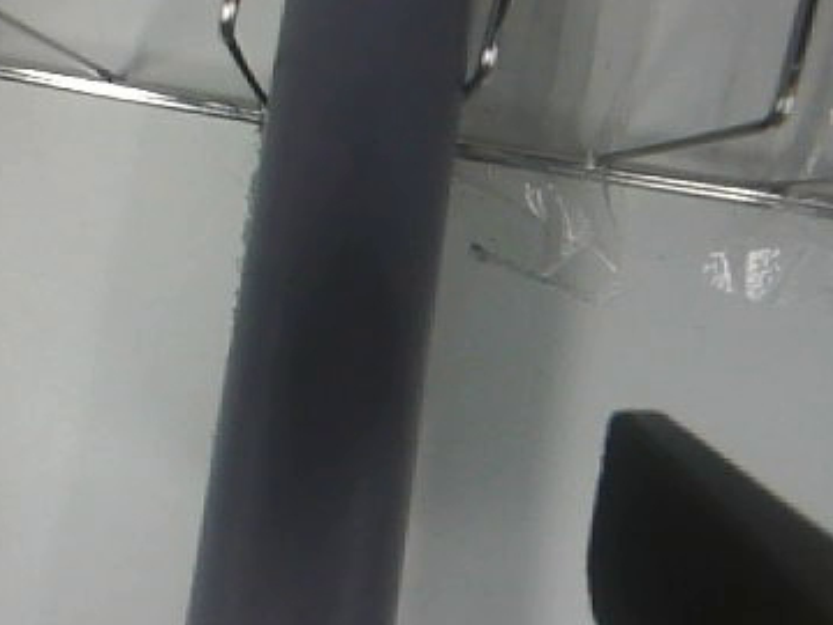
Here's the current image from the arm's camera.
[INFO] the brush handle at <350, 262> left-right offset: right 1.2 centimeters
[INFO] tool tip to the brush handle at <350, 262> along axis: 6.1 centimeters
